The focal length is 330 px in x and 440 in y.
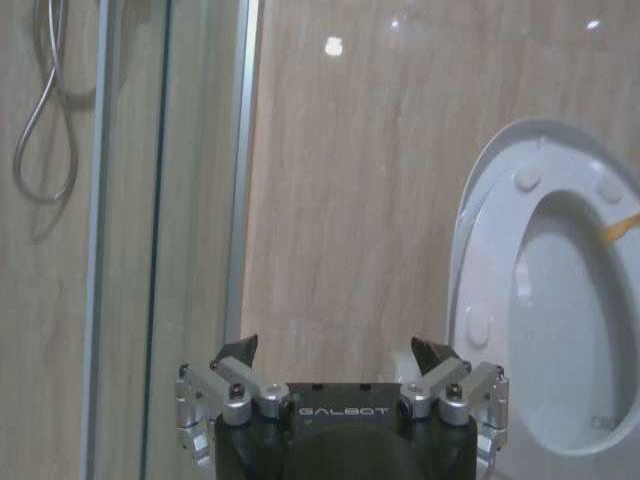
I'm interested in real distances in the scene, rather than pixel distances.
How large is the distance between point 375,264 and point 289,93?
381 millimetres

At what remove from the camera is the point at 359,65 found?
2.619 ft

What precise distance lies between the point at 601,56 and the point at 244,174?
895 mm

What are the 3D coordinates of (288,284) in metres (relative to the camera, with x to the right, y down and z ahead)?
(-0.080, 0.073, 0.799)

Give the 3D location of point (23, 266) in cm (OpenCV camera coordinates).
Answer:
(-71.7, 4.0, 78.6)

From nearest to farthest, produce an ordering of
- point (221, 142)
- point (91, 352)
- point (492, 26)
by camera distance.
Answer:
point (91, 352) → point (221, 142) → point (492, 26)

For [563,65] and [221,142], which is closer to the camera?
[221,142]

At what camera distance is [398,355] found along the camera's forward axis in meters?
0.785

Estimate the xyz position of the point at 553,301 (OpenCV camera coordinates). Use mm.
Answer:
(404, 74, 558)

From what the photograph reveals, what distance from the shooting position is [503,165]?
55.0 centimetres

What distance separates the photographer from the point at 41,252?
788 mm

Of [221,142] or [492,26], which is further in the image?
[492,26]

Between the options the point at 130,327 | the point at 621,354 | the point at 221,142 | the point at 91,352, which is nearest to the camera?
the point at 91,352

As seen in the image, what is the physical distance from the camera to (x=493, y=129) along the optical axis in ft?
2.645

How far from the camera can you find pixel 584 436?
0.526m

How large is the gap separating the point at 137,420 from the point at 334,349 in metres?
0.464

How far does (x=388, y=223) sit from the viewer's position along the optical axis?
808 mm

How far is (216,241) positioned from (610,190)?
721 millimetres

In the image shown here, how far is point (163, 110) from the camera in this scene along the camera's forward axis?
0.420m

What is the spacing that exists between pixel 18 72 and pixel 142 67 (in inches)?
25.63

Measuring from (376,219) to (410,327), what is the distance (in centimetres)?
22.0

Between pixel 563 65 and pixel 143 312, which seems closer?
pixel 143 312

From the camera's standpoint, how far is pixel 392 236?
809 millimetres
